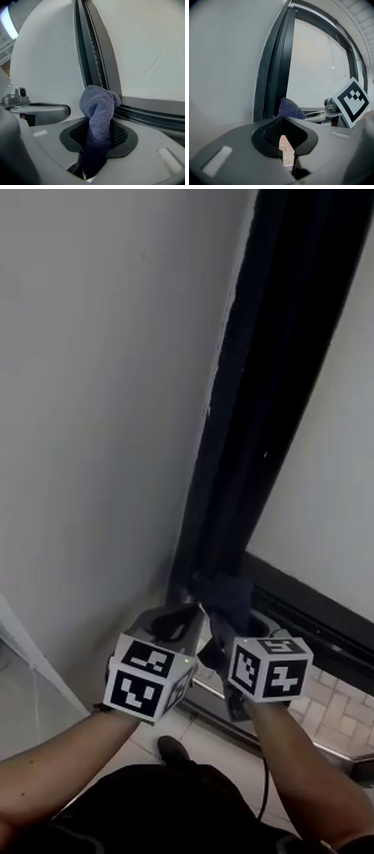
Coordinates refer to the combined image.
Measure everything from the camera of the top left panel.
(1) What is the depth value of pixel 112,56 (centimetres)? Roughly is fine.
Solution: 15
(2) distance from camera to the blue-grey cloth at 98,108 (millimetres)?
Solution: 85
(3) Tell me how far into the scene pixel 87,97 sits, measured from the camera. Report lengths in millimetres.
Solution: 105
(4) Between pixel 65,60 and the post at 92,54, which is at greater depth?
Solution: pixel 65,60
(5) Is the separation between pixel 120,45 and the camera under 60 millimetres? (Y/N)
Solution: N
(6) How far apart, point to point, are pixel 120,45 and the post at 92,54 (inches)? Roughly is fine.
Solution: 4
